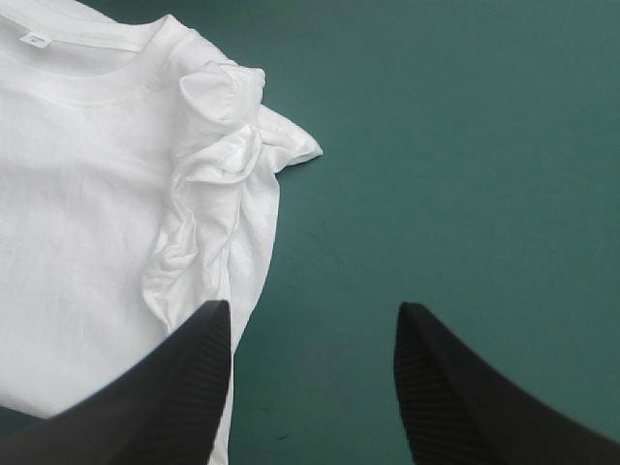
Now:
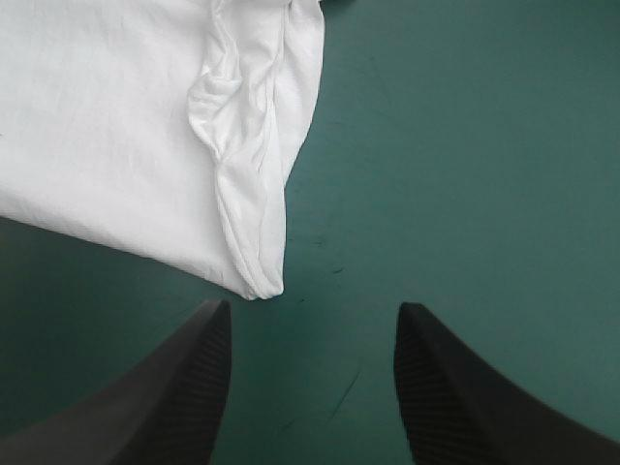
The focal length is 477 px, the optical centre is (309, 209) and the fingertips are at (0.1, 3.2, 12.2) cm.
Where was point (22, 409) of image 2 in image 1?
out of view
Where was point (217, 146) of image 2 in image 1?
[169, 321]
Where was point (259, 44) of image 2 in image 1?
[215, 219]
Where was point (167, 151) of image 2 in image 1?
[119, 318]
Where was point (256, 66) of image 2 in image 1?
[211, 242]
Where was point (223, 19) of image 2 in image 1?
[181, 197]
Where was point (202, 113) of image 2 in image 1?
[156, 287]
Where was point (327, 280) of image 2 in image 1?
[273, 447]
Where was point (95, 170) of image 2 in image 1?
[44, 339]
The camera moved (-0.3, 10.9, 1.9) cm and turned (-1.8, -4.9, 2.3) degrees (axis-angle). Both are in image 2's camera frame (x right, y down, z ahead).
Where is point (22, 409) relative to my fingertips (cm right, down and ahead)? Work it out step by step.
In image 1: out of view, so can't triangulate
Depth: about 29.9 cm
Right of the camera: about -17.8 cm
Down from the camera: about 12.4 cm
Offset = (right, down, depth) - fingertips = (-17.8, 12.4, 29.9) - (0.1, 3.2, 12.2) = (-17.9, 9.2, 17.7) cm
If I closed now, would that point be between the fingertips? no
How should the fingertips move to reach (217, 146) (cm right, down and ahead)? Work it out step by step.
In image 1: (169, 321)
Lens distortion: small
Without the rotation = (169, 321) rotated by (1.8, 4.9, -2.3) degrees = (217, 308)
Disparity in y = 308 - 146 = 162 px
Pixels from centre = 308 - 209 = 99 px
Depth = (focal length * move down - pixels from centre * move ahead) / disparity = (477 * 10.9 - 99 * 1.9) / 162 = (5199.3 - 188.1) / 162 = 5011.2 / 162 = 30.9 cm
Right of the camera = (x - centre x) * depth / focal length = (217 - 309) * 30.9 / 477 = -6.0 cm
Down from the camera = (y - centre y) * depth / focal length = (146 - 209) * 30.9 / 477 = -4.1 cm
Offset = (right, down, depth) - fingertips = (-6.0, -4.1, 30.9) - (0.1, 3.2, 12.2) = (-6.1, -7.3, 18.7) cm
If I closed now, would that point be between the fingertips? no
